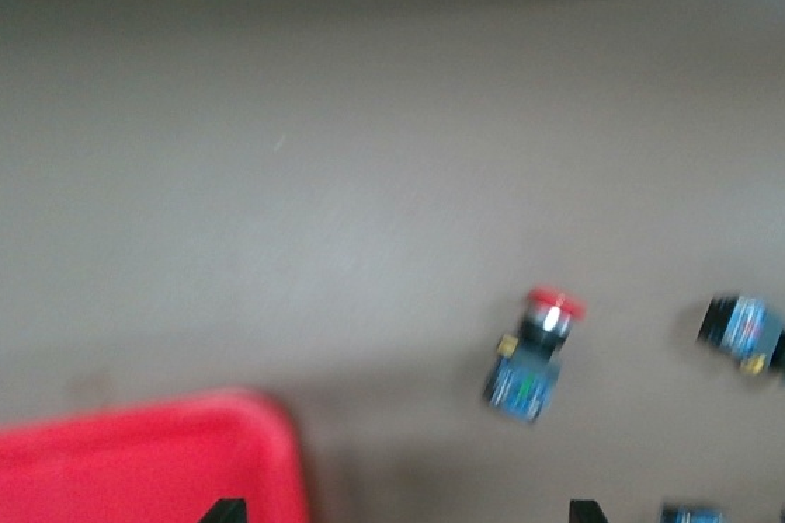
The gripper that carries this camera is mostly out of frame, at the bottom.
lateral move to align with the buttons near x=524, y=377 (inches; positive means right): 2.4
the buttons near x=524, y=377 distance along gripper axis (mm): 174
